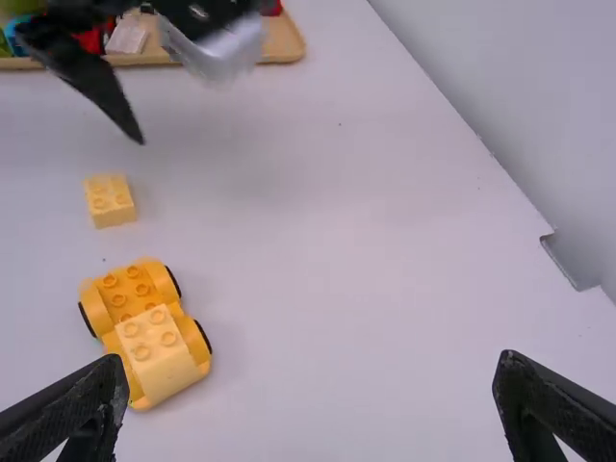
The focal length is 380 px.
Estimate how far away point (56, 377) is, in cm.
23.8
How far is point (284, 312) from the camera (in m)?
0.294
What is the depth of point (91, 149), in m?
0.346
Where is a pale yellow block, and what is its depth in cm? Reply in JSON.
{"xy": [154, 351], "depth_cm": 22.1}
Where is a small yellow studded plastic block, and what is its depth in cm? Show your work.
Location: (110, 199)
Endpoints: (88, 205), (132, 193)
Apparent size = sqrt((132 - 88)^2 + (205 - 193)^2) = 46 px
Physical size ≈ 3.4 cm
Distance from the camera = focal length * physical size / apparent size = 380 * 3.4 / 46 = 28.1 cm
